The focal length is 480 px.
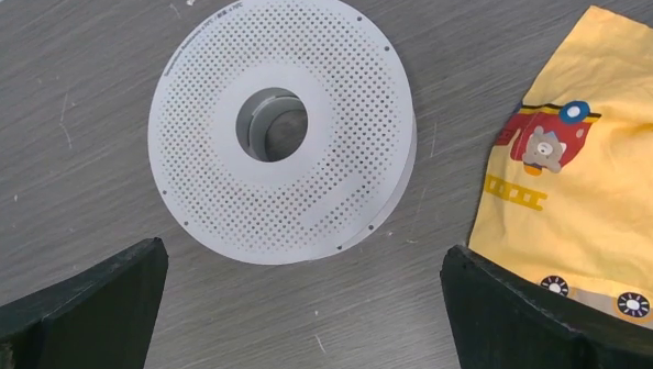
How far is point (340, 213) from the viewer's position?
1.058 feet

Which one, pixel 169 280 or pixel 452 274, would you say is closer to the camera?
pixel 452 274

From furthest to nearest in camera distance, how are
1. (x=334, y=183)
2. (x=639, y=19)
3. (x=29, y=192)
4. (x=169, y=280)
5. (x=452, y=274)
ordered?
(x=29, y=192) → (x=169, y=280) → (x=639, y=19) → (x=334, y=183) → (x=452, y=274)

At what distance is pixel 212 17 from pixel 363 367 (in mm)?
295

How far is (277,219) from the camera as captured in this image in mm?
331

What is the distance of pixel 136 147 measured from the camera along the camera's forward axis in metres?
0.440

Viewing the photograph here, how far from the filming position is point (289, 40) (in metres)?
0.344

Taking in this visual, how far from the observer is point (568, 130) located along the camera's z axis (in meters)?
0.327

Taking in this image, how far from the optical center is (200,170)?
13.73 inches

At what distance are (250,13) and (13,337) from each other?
1.043 feet

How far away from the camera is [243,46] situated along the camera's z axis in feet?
1.156

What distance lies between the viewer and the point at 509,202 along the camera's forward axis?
338mm

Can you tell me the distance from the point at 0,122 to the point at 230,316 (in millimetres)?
321

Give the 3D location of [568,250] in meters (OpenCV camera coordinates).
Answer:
(0.164, 0.045, 0.324)

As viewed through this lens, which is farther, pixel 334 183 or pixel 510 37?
pixel 510 37

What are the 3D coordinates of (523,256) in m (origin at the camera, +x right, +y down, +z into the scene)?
(0.139, 0.051, 0.339)

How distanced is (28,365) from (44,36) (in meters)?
0.503

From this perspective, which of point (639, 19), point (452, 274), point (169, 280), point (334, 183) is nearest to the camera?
point (452, 274)

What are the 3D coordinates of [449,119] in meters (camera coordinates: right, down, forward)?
(0.096, -0.051, 0.379)

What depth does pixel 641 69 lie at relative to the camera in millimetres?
327

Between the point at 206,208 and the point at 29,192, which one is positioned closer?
the point at 206,208

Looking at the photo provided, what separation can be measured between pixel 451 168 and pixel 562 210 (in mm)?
85

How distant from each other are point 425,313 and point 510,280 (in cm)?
26.8
